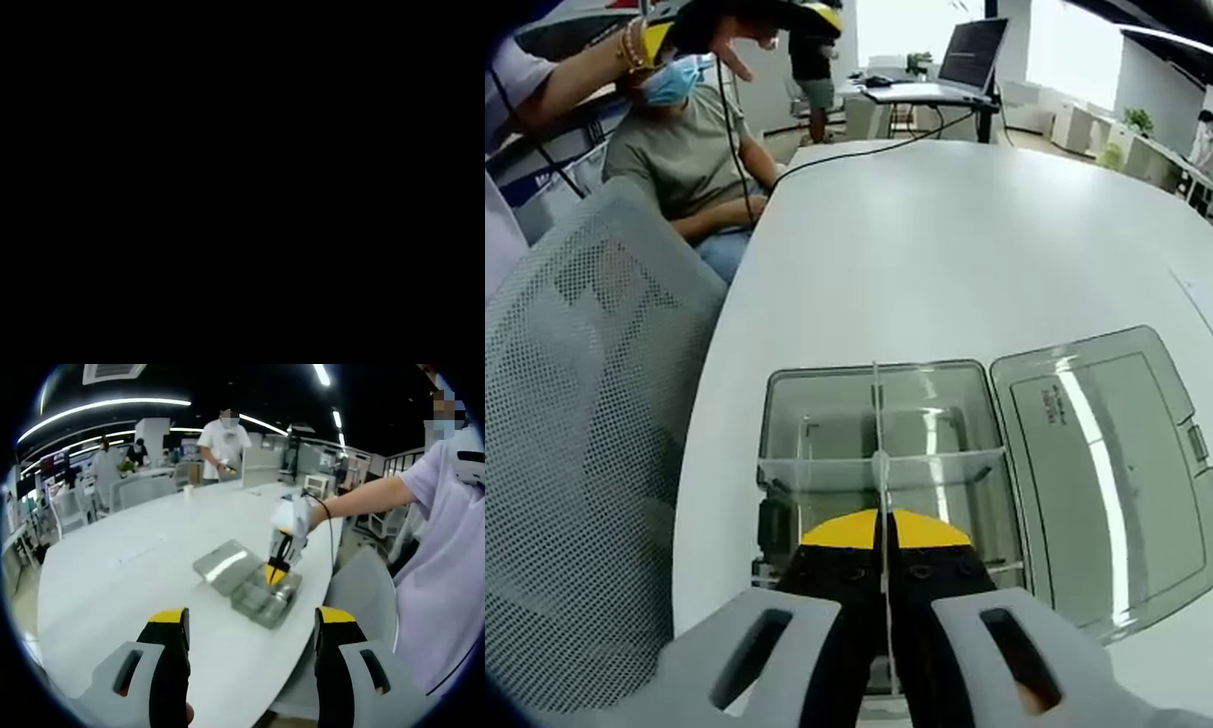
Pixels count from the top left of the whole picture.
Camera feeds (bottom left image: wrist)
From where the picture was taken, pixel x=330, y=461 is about 4504 millimetres away.
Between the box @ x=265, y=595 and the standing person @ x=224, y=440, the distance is 1614 millimetres.
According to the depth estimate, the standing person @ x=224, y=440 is 1424 millimetres from the camera.
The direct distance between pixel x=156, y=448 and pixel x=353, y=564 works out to 6145 millimetres.
